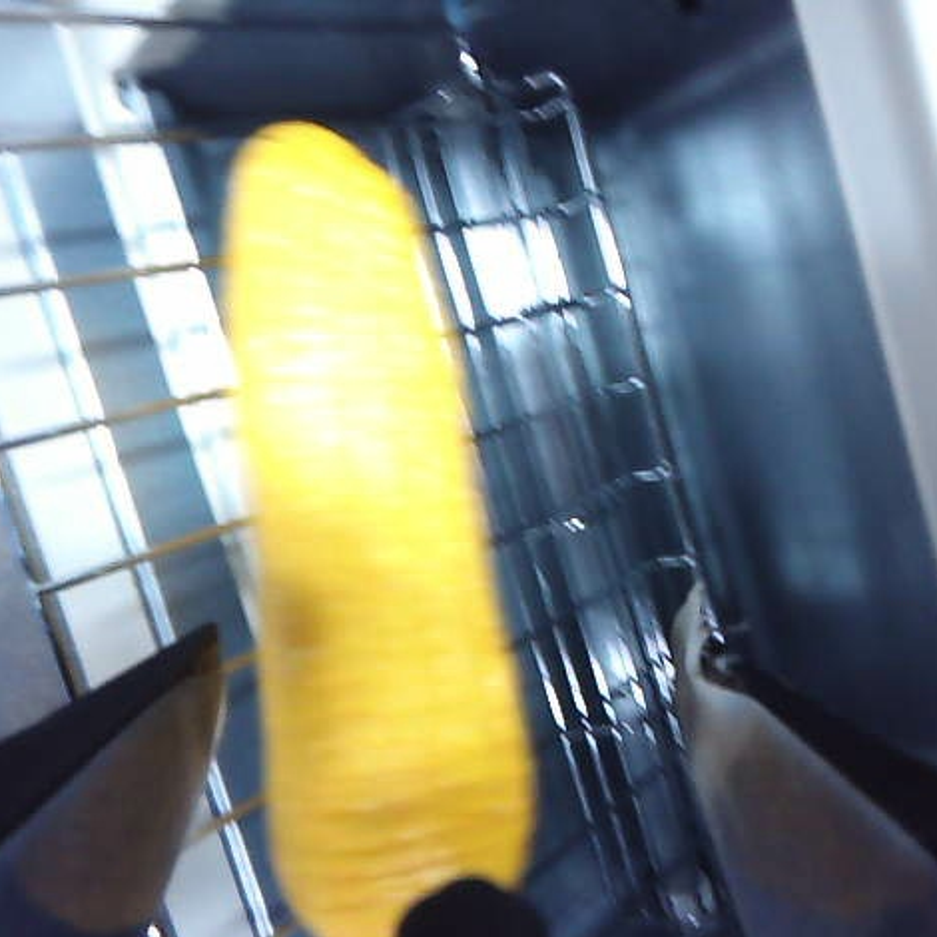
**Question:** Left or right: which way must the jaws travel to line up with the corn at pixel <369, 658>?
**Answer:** left

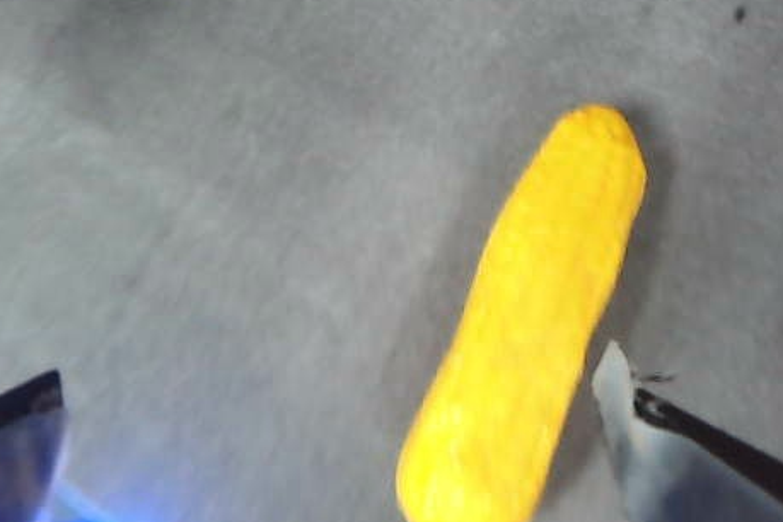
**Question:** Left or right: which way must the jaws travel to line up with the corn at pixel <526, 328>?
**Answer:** right

